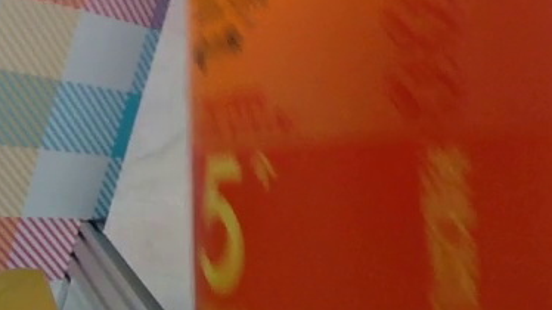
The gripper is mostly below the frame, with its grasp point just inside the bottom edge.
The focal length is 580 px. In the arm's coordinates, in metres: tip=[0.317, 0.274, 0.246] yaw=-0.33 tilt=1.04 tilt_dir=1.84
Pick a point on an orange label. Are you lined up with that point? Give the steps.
Orange label: pixel (400, 211)
Going straight down, the gripper lands at: (341, 295)
Error right in the picture ≈ 0.032 m
Error up in the picture ≈ 0.009 m
Picture right, in the arm's axes = (cos(yaw), sin(yaw)) = (cos(-0.33), sin(-0.33)) = (0.946, -0.324)
Picture up, in the arm's axes = (-sin(yaw), cos(yaw)) = (0.324, 0.946)
Move = error right × picture right + error up × picture up = 0.032 × (0.946, -0.324) + 0.009 × (0.324, 0.946) = (0.033, -0.002) m
New position = tip + move = (0.317, 0.274) + (0.033, -0.002) = (0.350, 0.272) m
Distance to move = √(0.033² + (-0.002)²) = 0.033 m
Lined up (within 0.02 m)? 0.033 ≥ 0.02, so no
